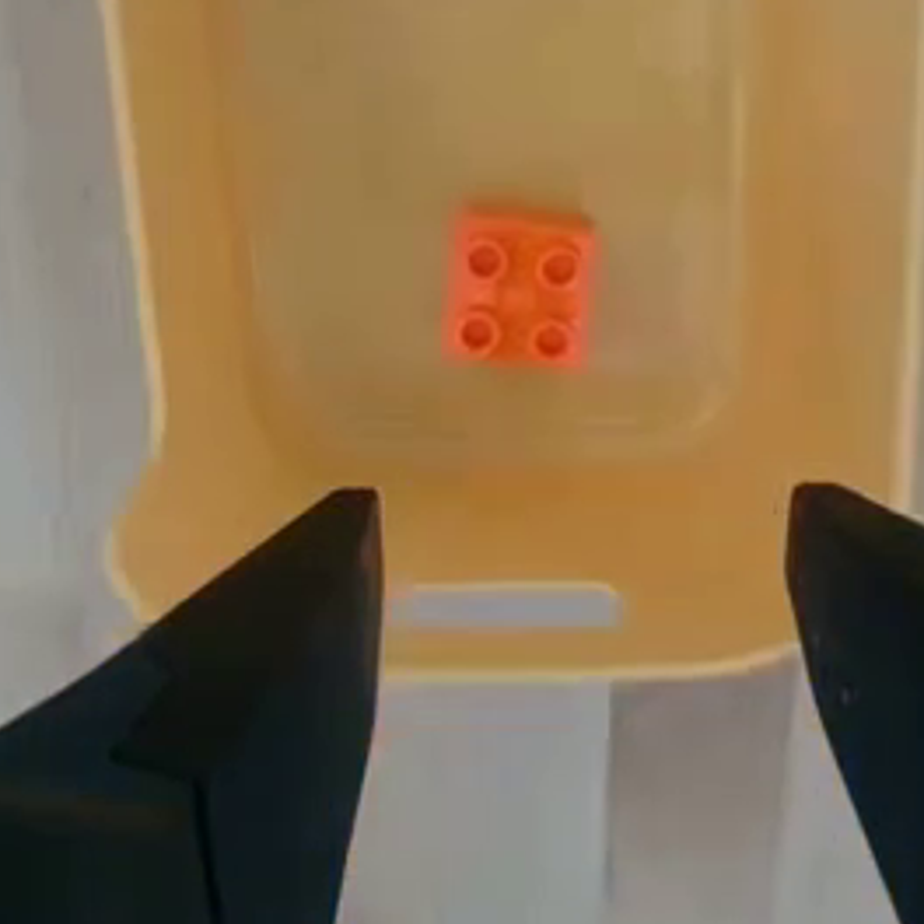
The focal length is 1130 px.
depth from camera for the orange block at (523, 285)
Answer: 252mm
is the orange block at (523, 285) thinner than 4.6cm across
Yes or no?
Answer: yes
